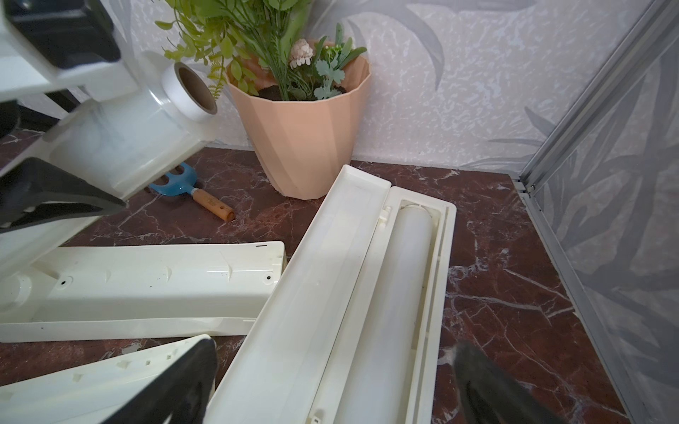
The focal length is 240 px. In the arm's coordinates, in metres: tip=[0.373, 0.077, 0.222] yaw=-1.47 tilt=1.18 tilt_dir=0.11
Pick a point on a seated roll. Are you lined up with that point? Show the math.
Seated roll: pixel (400, 294)
Going straight down, the gripper lands at: (334, 395)
Gap right in the picture ≈ 0.074 m
Gap up in the picture ≈ 0.090 m
Picture right, in the arm's axes = (cos(yaw), sin(yaw)) = (cos(-1.47), sin(-1.47)) = (0.101, -0.995)
Picture up, in the arm's axes = (-sin(yaw), cos(yaw)) = (0.995, 0.101)
Move = gap right × picture right + gap up × picture up = 0.074 × (0.101, -0.995) + 0.090 × (0.995, 0.101) = (0.097, -0.065) m
Target = tip + move = (0.373, 0.077) + (0.097, -0.065) = (0.470, 0.012) m
Distance to move = √(0.097² + (-0.065)²) = 0.117 m
Lined up (within 0.02 m)? 0.117 ≥ 0.02, so no
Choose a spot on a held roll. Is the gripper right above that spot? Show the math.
Held roll: pixel (120, 135)
Going straight down, the gripper lands at: (334, 395)
Gap right in the picture ≈ -0.150 m
Gap up in the picture ≈ 0.123 m
Picture right, in the arm's axes = (cos(yaw), sin(yaw)) = (cos(-1.47), sin(-1.47)) = (0.101, -0.995)
Picture up, in the arm's axes = (-sin(yaw), cos(yaw)) = (0.995, 0.101)
Move = gap right × picture right + gap up × picture up = -0.150 × (0.101, -0.995) + 0.123 × (0.995, 0.101) = (0.107, 0.162) m
Target = tip + move = (0.373, 0.077) + (0.107, 0.162) = (0.480, 0.239) m
Distance to move = √(0.107² + 0.162²) = 0.194 m
Lined up (within 0.02 m)? 0.194 ≥ 0.02, so no
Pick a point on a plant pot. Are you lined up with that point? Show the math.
Plant pot: pixel (304, 139)
Going straight down, the gripper lands at: (334, 395)
Gap right in the picture ≈ -0.040 m
Gap up in the picture ≈ 0.248 m
Picture right, in the arm's axes = (cos(yaw), sin(yaw)) = (cos(-1.47), sin(-1.47)) = (0.101, -0.995)
Picture up, in the arm's axes = (-sin(yaw), cos(yaw)) = (0.995, 0.101)
Move = gap right × picture right + gap up × picture up = -0.040 × (0.101, -0.995) + 0.248 × (0.995, 0.101) = (0.243, 0.065) m
Target = tip + move = (0.373, 0.077) + (0.243, 0.065) = (0.616, 0.142) m
Distance to move = √(0.243² + 0.065²) = 0.252 m
Lined up (within 0.02 m)? 0.252 ≥ 0.02, so no
